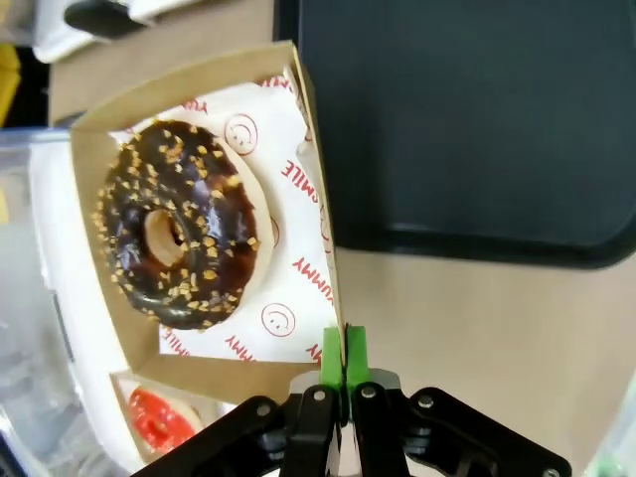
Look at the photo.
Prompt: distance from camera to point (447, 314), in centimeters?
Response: 23.2 centimeters

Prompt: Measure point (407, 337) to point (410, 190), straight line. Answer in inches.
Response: 4.1 inches

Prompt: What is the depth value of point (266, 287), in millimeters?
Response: 157 millimeters

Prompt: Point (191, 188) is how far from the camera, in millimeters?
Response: 121 millimeters

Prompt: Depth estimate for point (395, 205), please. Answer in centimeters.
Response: 22.7 centimeters

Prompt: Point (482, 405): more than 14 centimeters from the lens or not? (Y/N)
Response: Y

